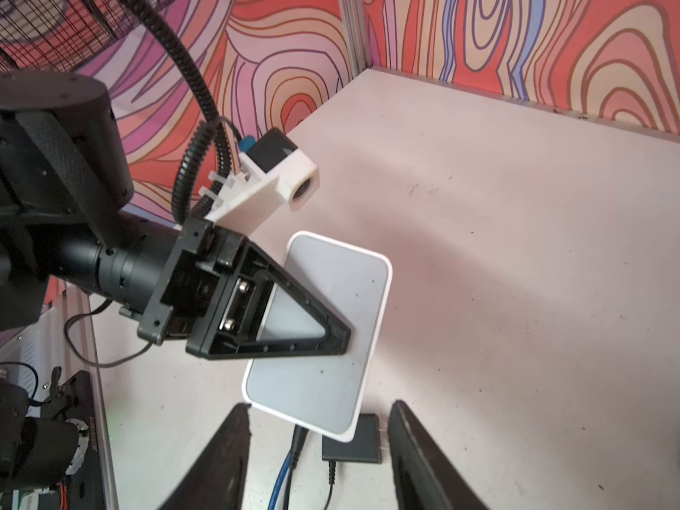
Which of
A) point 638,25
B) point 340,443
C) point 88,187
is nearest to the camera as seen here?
point 88,187

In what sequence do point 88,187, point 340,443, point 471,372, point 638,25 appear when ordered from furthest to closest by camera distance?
point 638,25 > point 471,372 > point 340,443 > point 88,187

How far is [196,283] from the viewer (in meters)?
0.157

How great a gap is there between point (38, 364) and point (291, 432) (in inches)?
18.10

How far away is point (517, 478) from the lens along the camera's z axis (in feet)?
0.767

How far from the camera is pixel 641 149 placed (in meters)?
0.364

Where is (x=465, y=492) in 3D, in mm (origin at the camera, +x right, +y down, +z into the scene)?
(26, 46, 62)

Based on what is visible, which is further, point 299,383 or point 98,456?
point 98,456

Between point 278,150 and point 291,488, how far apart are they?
27.8 centimetres

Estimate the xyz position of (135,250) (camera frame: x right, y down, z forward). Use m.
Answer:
(-0.125, -0.003, 0.163)

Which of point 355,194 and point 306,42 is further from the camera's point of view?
point 306,42

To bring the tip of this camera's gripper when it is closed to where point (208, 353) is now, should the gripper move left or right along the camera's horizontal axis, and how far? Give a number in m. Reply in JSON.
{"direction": "left", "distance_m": 0.061}

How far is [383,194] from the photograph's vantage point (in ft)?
1.398

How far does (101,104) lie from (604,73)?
1.788 ft

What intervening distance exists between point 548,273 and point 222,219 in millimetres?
318

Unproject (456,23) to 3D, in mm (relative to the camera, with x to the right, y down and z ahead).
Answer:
(187, -354, 484)

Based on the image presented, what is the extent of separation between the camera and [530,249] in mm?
330

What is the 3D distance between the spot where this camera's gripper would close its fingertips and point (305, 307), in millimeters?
78

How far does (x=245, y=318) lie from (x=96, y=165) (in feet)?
0.374

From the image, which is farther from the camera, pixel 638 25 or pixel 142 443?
pixel 638 25

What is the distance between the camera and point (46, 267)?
0.539 feet

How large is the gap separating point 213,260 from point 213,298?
0.78 inches

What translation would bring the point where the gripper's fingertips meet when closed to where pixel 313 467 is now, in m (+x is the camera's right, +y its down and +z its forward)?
(-0.016, 0.135, 0.171)

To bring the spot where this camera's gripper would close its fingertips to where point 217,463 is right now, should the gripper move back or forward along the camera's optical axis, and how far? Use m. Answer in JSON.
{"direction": "back", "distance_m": 0.028}

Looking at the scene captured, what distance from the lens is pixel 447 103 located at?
1.642 ft

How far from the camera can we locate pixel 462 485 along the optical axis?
63 millimetres

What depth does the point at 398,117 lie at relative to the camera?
51.4 centimetres
